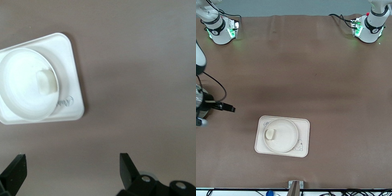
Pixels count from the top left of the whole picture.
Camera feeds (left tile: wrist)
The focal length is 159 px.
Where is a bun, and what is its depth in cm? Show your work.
Location: (46, 81)
Endpoints: (44, 69), (48, 94)
Size in the image = √((48 - 44)² + (94 - 69)²) = 25 px
True size ≈ 6.5 cm
Depth = focal length · true size / size in the image = 159 · 6.5 / 25 = 41.3 cm
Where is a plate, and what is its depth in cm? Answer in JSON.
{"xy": [19, 88], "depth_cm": 46.3}
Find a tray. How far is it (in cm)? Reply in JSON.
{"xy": [71, 69], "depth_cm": 39.5}
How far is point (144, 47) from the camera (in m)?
0.332
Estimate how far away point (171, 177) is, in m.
0.389
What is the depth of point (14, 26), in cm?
41.6
